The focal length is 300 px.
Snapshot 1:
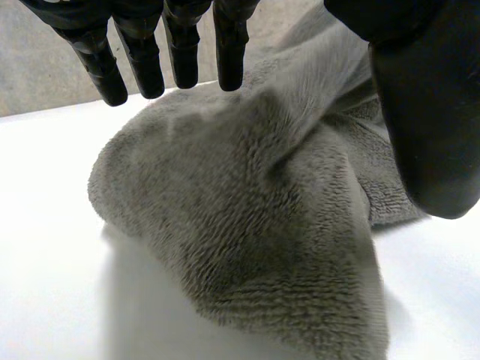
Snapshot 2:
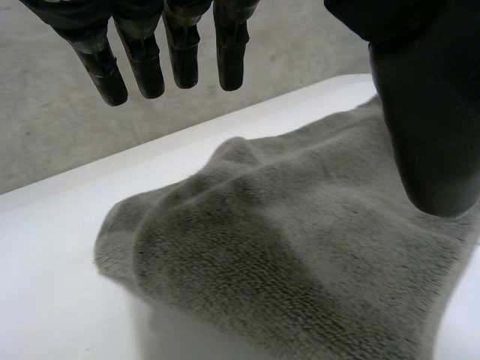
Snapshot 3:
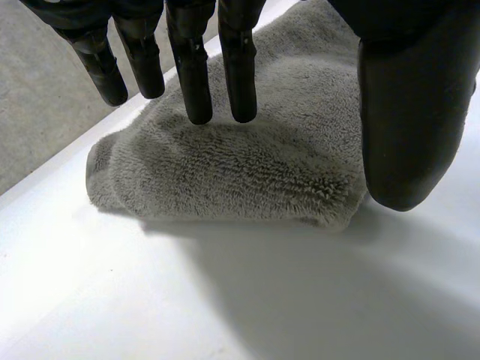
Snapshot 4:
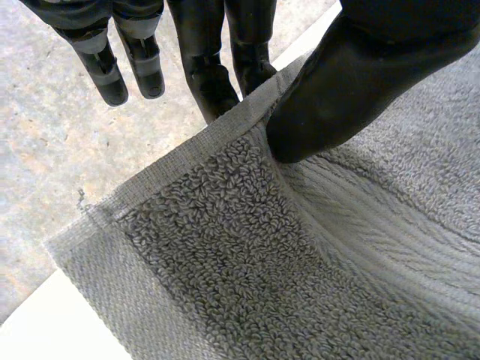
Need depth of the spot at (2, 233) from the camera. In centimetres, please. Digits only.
47.0
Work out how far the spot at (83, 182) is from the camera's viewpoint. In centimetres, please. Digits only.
51.7
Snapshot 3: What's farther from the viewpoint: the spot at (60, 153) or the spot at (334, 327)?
spot at (60, 153)
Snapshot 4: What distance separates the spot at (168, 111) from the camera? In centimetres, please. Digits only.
57.2
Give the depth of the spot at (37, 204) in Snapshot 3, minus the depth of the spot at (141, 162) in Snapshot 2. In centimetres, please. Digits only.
-15.5
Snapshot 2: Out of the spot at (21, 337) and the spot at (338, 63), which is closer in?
spot at (21, 337)
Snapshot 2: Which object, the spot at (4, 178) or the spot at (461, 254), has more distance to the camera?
spot at (4, 178)
